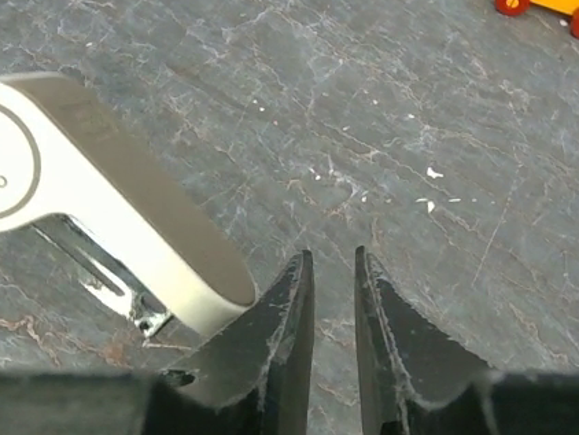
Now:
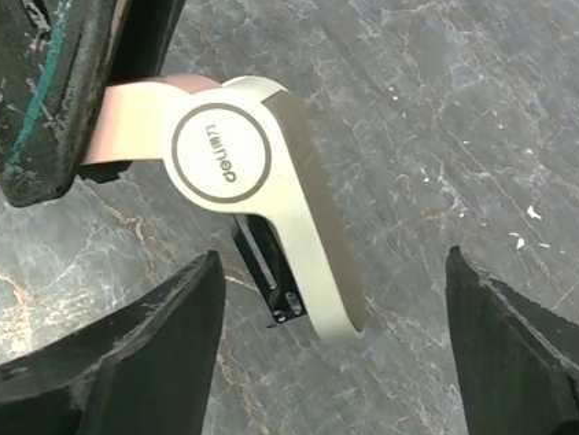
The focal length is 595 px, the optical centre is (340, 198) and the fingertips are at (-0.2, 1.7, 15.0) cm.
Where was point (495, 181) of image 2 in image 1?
[387, 156]
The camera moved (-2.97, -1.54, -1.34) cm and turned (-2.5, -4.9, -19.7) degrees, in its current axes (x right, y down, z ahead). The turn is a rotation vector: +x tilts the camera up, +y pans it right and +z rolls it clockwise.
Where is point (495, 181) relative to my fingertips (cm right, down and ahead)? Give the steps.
Same point in image 1: (387, 156)
Lens distortion: small
With the camera's turn undone = (387, 156) rotated by (2.5, 4.9, 19.7) degrees = (454, 157)
Disparity in x = 454 - 495 = -41 px
Pixels from centre = 454 - 340 = 114 px
Depth = (focal length * move right - pixels from centre * move ahead) / disparity = (595 * (-2.97) - 114 * (-1.34)) / (-41) = (-1767.15 - (-152.76)) / (-41) = -1614.39 / (-41) = 39.4 cm
Right of the camera = (x - centre x) * depth / focal length = (495 - 340) * 39.4 / 595 = 10.3 cm
Down from the camera = (y - centre y) * depth / focal length = (181 - 198) * 39.4 / 595 = -1.1 cm
From the fingertips = (right, down, depth) - fingertips = (10.3, -1.1, 39.4) - (-0.2, 1.7, 15.0) = (10.5, -2.8, 24.4) cm
Would closing now pinch that exact spot? no
